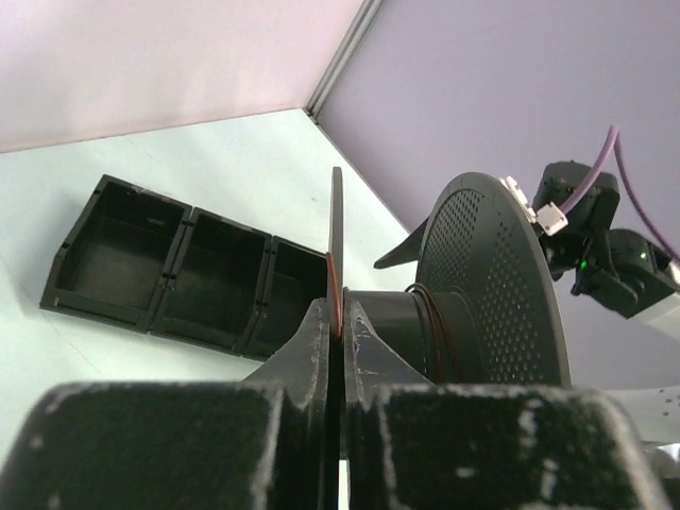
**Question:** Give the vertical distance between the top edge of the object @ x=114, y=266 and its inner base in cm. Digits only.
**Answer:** 8

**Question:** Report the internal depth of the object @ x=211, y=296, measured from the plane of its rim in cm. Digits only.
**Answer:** 8

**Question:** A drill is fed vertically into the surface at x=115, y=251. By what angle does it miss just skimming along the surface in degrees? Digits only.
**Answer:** 89

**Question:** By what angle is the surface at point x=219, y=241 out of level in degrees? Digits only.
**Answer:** 89

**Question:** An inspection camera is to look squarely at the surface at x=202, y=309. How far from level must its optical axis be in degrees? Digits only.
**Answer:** 90

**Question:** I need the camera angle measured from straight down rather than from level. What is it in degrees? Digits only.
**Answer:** 46

